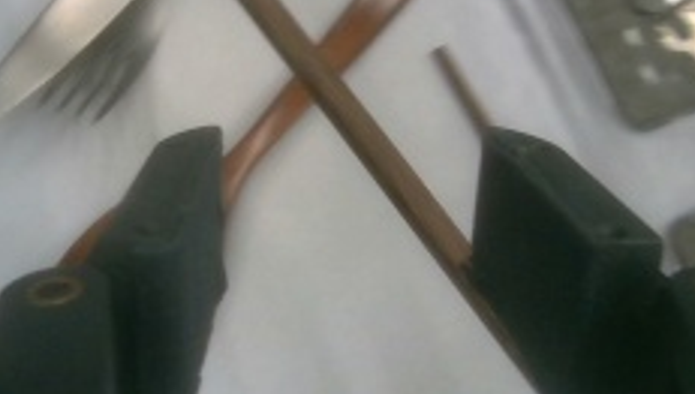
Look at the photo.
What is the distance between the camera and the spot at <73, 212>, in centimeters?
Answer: It's 19.4cm away.
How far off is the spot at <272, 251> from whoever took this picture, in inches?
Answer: Close to 8.3in.
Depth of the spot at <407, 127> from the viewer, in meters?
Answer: Looks like 0.231m.
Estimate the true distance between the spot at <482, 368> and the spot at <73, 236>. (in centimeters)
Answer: 13.6cm or so.
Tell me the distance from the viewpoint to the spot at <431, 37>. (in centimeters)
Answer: Its depth is about 24.1cm.
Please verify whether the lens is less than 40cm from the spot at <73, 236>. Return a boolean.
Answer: true
